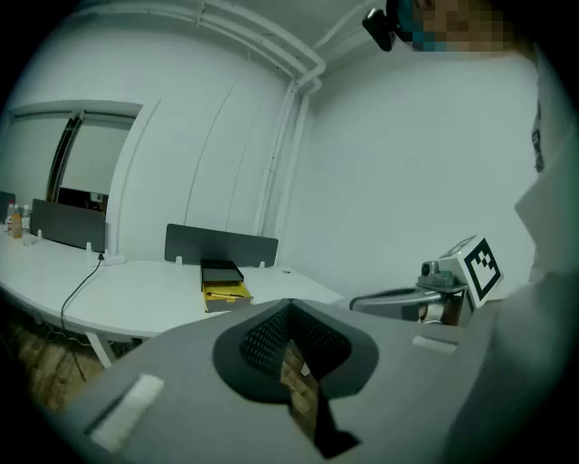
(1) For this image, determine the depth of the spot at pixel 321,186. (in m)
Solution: Estimated at 1.197 m.
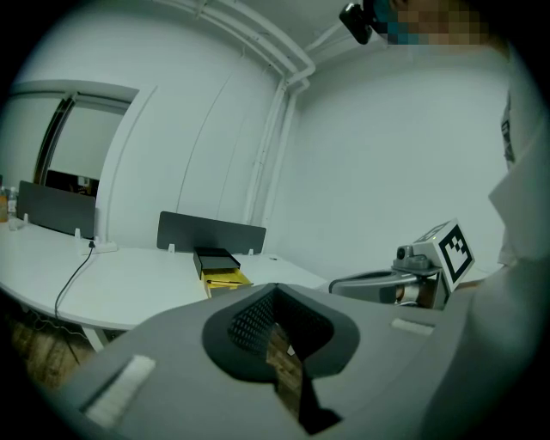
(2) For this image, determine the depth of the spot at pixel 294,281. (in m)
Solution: Estimated at 0.759 m.
